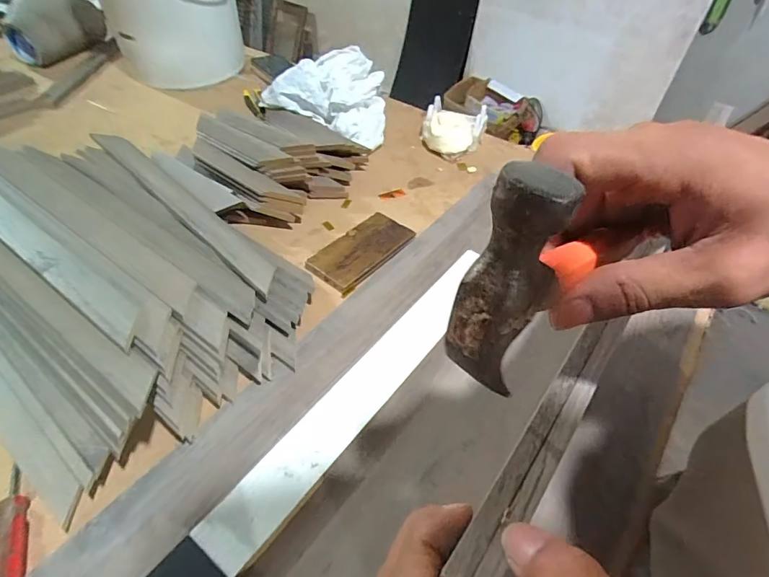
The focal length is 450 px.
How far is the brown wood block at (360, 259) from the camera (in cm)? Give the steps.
Edge pixels: (323, 280), (395, 220)
Physical size ~ 13.3 cm
Apparent size = sqrt((395 - 323)**2 + (280 - 220)**2) = 94 px
Depth = focal length * physical size / apparent size = 450 * 13.3 / 94 = 63.7 cm
